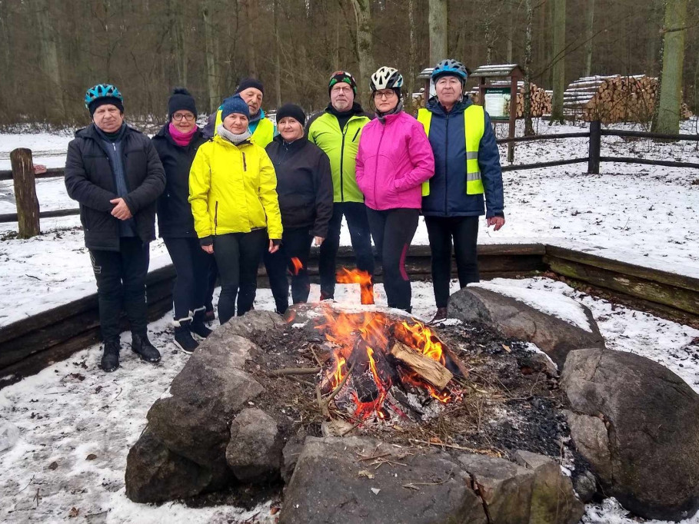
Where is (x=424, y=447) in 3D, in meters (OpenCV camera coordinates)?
(0.36, 0.88, 2.75)

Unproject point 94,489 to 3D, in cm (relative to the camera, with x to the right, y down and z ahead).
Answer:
(-138, 123, 309)

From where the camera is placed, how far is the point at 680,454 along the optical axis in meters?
2.82

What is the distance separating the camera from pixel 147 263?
4681mm

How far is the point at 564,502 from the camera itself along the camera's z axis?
2611mm

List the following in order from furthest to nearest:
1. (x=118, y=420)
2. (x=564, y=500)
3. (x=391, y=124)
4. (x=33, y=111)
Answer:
(x=33, y=111) > (x=391, y=124) > (x=118, y=420) > (x=564, y=500)

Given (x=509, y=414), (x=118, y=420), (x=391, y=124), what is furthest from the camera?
(x=391, y=124)

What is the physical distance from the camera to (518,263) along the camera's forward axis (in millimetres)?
6439

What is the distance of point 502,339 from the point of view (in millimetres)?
3874

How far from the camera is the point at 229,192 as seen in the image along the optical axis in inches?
172

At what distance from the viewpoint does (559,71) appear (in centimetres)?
2000

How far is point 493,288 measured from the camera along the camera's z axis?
4371 mm

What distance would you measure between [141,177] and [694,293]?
4667mm

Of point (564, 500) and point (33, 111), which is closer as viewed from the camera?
point (564, 500)

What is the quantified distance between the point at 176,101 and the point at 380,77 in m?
1.62

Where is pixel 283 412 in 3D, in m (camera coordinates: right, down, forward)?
(-0.36, 0.81, 3.10)

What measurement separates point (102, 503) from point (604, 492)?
255cm

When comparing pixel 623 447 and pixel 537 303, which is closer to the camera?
pixel 623 447

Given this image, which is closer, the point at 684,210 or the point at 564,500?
the point at 564,500

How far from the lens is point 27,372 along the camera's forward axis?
4.33 meters

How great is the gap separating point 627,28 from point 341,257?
99.9 ft

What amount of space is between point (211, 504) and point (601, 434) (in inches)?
79.2

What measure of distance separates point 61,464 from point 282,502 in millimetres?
1514
